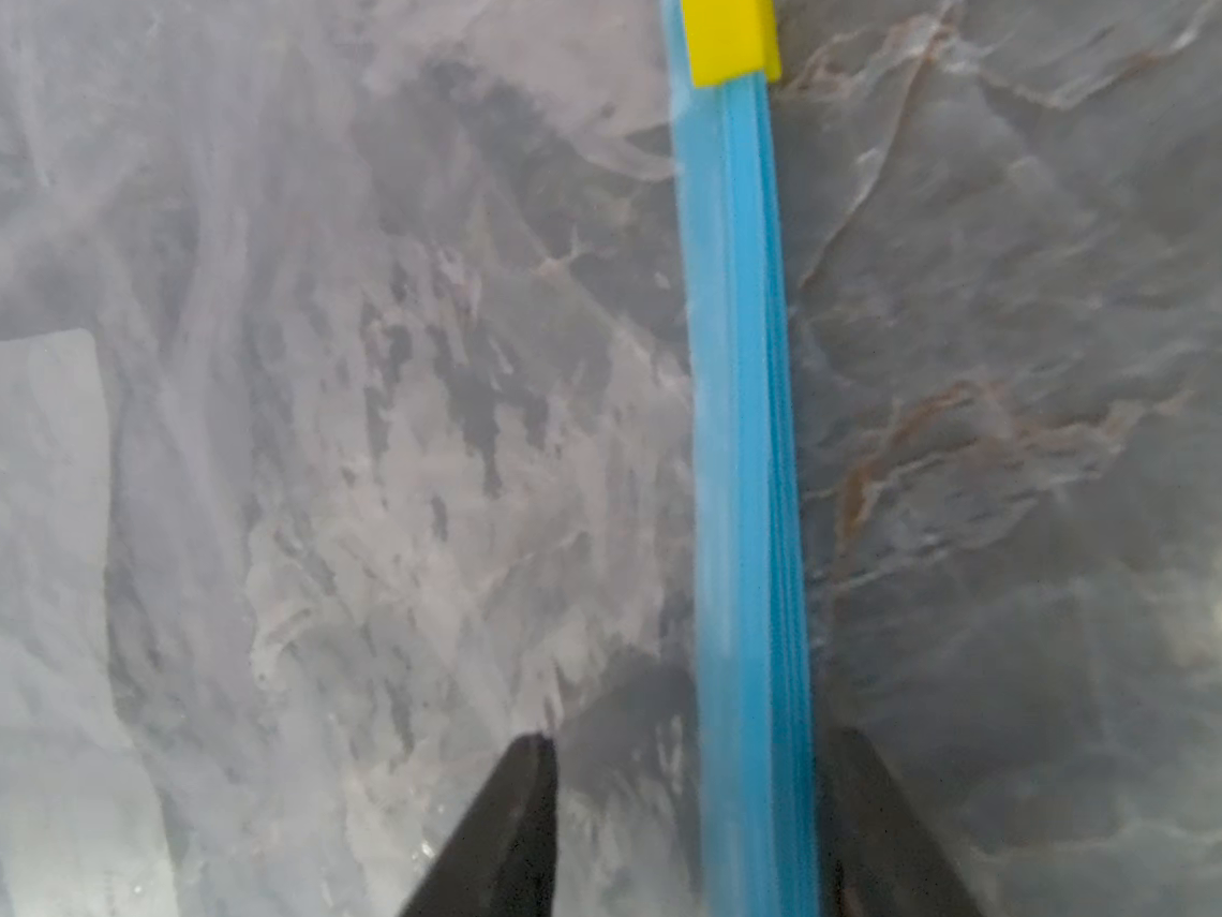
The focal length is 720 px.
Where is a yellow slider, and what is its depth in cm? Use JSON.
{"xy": [727, 12], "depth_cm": 8.6}
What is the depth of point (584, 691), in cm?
10.7
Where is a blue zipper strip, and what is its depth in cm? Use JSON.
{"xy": [736, 398], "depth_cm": 9.2}
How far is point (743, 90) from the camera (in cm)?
8.8
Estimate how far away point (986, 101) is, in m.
0.084
